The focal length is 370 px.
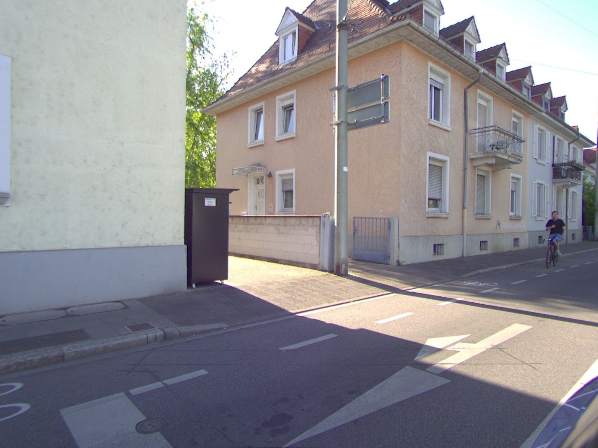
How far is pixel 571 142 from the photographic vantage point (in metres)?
26.5

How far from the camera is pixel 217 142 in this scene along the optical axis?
20675 mm

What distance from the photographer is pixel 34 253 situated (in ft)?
17.6

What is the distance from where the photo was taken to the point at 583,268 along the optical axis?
501 inches

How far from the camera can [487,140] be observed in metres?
15.5

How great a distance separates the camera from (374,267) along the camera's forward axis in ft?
36.3

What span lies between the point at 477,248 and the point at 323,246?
9.34 m

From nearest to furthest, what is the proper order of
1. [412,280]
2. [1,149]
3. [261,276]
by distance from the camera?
[1,149] < [261,276] < [412,280]

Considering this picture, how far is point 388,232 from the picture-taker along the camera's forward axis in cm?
1256

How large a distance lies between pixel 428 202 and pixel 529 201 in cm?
1090

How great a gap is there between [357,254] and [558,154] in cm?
1900

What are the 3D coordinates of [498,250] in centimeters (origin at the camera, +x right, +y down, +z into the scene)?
(924, 120, 1789)

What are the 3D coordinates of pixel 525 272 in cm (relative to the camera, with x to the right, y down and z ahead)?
(687, 143, 1176)

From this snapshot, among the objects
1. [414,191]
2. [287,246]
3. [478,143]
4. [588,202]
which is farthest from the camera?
[588,202]

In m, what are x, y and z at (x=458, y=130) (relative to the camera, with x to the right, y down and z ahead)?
(6.22, -3.53, 14.93)

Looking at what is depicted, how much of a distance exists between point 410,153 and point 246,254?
6451mm

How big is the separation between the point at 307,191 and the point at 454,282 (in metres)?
7.35

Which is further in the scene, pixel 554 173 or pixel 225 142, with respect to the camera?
pixel 554 173

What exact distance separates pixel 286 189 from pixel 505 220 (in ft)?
35.4

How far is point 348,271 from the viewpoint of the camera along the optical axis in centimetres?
971

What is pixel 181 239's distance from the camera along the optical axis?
7079 millimetres

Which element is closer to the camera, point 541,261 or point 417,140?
point 417,140

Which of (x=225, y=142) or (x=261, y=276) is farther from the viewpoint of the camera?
(x=225, y=142)
